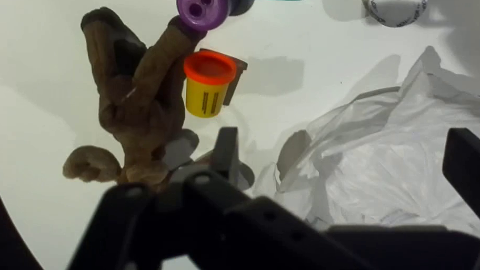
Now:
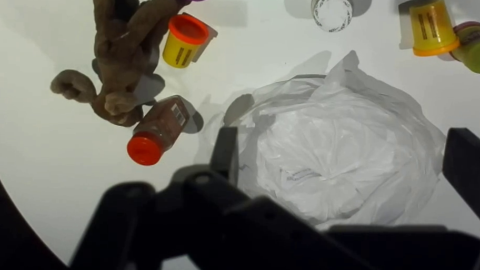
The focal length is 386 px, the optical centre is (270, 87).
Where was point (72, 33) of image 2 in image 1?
[83, 102]
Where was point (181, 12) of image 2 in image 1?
[198, 49]
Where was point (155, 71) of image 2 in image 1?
[183, 126]
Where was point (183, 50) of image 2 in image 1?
[209, 95]
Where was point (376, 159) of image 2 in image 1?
out of view
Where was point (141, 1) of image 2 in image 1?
[148, 46]
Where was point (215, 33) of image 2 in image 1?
[243, 65]
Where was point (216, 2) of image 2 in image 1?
[236, 25]
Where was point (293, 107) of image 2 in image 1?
[367, 139]
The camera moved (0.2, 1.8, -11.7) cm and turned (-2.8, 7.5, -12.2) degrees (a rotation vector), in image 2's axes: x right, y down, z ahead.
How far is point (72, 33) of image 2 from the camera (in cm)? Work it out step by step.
In image 1: (83, 102)
Lens distortion: small
Corrected for the turn = (83, 102) rotated by (2.8, -7.5, 12.2) degrees = (19, 35)
Disparity in x = 19 - 72 = -53 px
Pixels from centre = 19 - 270 = -251 px
Depth = (focal length × move right - pixels from centre × move ahead) / disparity = (386 × 0.2 - (-251) × (-11.7)) / (-53) = (77.2 - 2936.7) / (-53) = -2859.5 / (-53) = 54.0 cm
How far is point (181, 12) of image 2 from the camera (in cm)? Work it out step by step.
In image 1: (198, 49)
Lens distortion: small
Corrected for the turn = (198, 49) rotated by (2.8, -7.5, 12.2) degrees = (156, 8)
Disparity in x = 156 - 181 = -25 px
Pixels from centre = 156 - 270 = -114 px
Depth = (focal length × move right - pixels from centre × move ahead) / disparity = (386 × 0.2 - (-114) × (-11.7)) / (-25) = (77.2 - 1333.8) / (-25) = -1256.6 / (-25) = 50.3 cm
